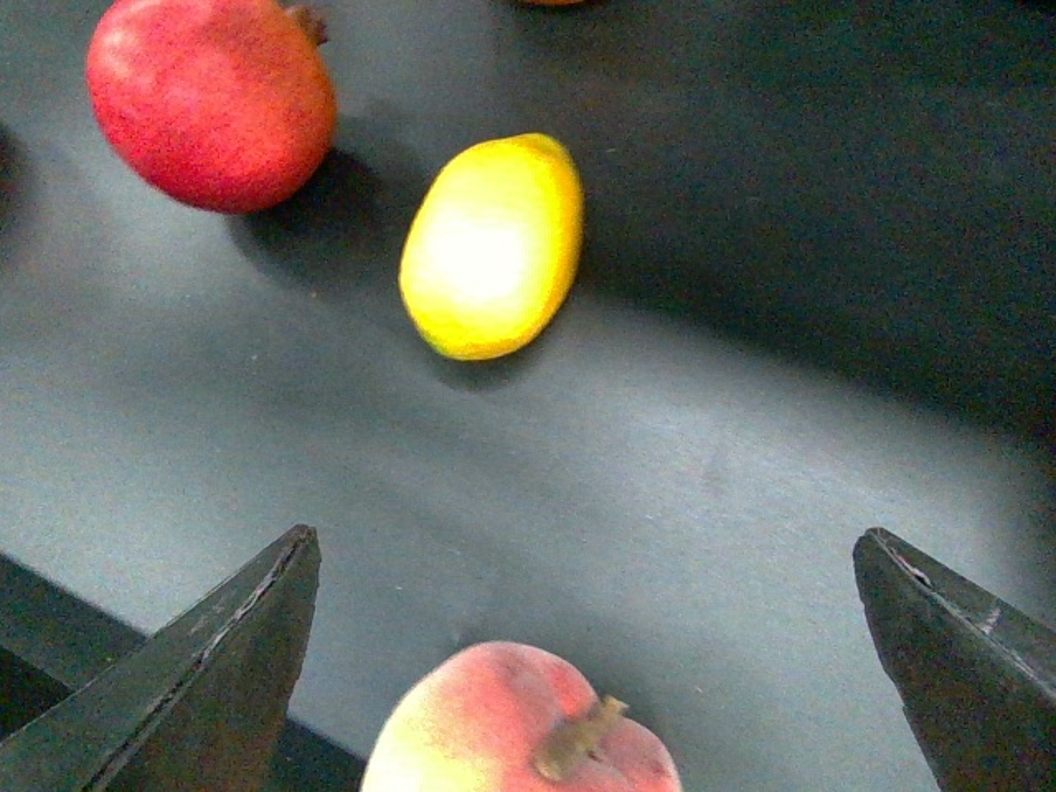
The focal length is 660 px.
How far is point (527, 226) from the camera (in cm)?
20.3
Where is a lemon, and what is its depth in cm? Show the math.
Location: (490, 248)
Endpoints: (490, 141), (490, 358)
Span in pixels = 358 - 141 = 217 px
Real span: about 7.3 cm
Depth = focal length * real span / span in pixels = 660 * 7.3 / 217 = 22.2 cm
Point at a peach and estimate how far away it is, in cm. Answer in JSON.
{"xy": [518, 728], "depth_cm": 15.4}
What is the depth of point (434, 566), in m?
0.220
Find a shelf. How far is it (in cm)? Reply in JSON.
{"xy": [794, 411], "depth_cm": 21.8}
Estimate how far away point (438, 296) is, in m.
0.203
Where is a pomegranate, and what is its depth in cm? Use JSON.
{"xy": [207, 99], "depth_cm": 21.0}
